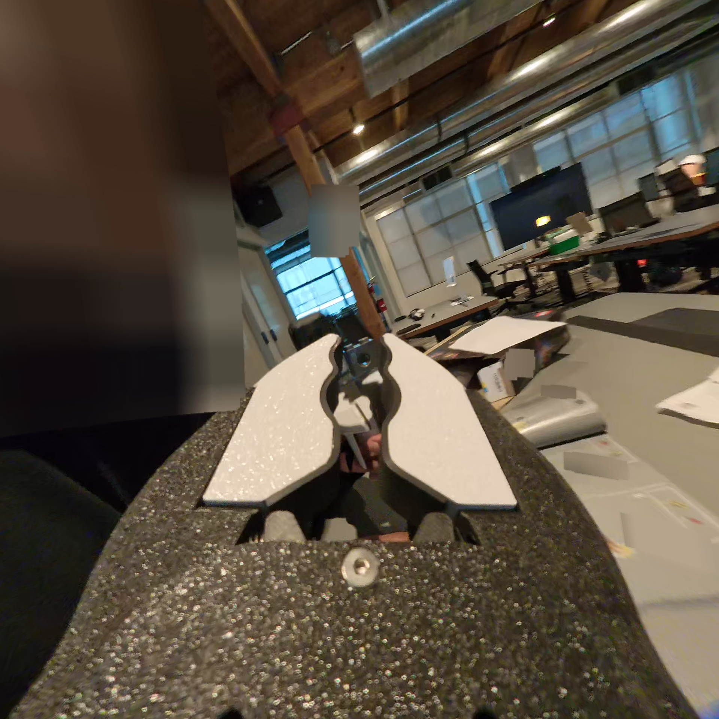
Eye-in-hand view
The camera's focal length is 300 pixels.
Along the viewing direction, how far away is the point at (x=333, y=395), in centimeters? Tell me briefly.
The point at (x=333, y=395) sits 10.3 cm from the camera.
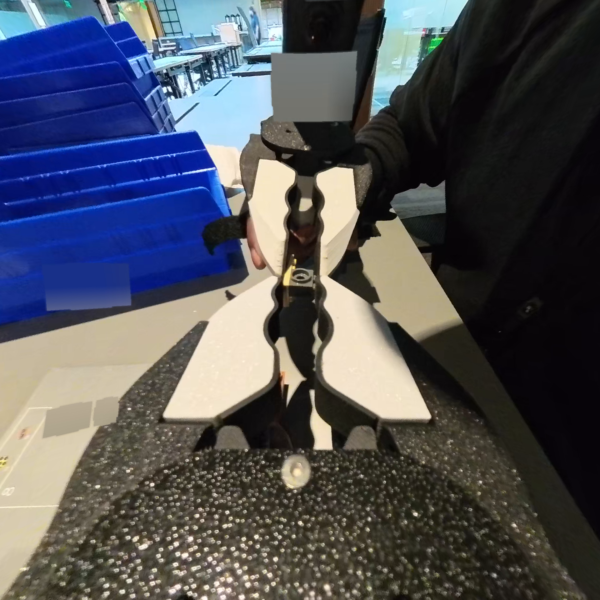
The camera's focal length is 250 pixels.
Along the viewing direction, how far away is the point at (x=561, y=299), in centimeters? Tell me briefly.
The point at (x=561, y=299) sits 17.1 cm from the camera.
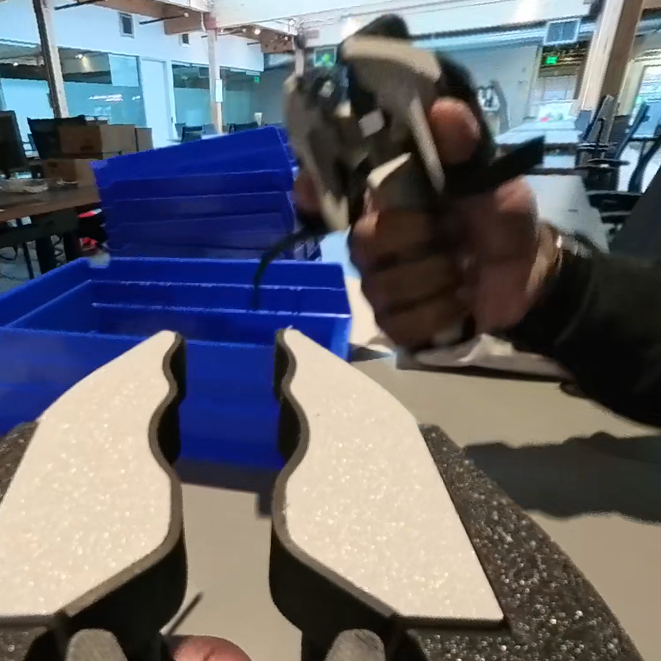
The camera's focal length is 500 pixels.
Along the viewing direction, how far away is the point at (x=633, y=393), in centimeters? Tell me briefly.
The point at (x=633, y=393) sits 32.2 cm from the camera.
